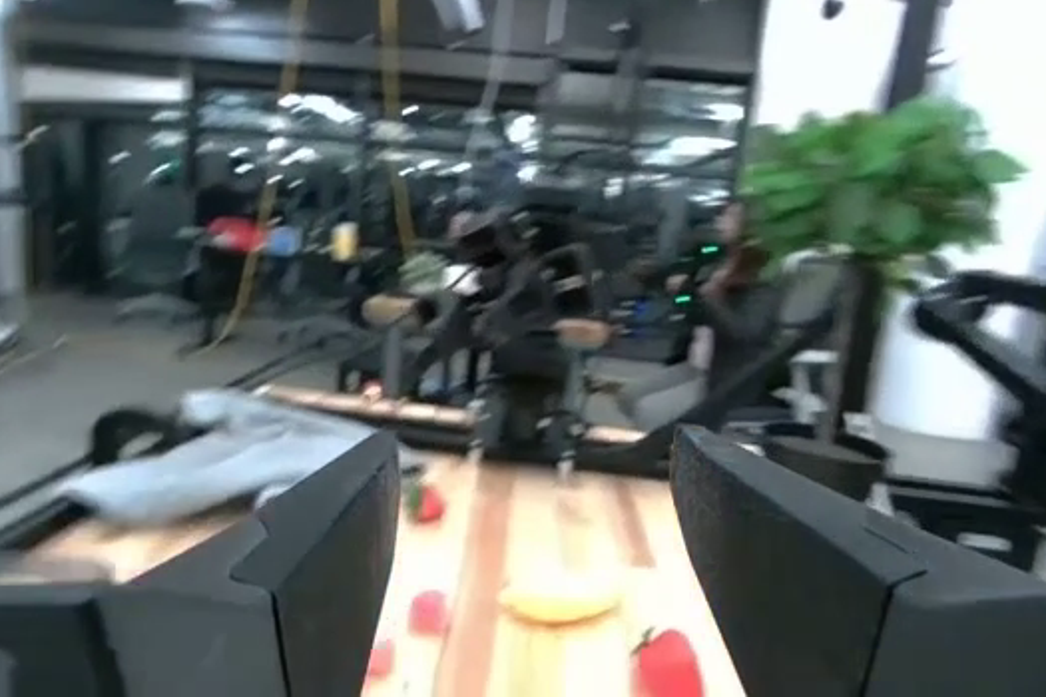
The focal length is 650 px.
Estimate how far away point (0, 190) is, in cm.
420.6
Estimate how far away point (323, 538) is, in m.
0.069
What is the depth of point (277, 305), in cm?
496.1
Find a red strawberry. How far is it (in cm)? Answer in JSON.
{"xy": [668, 668], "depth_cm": 39.5}
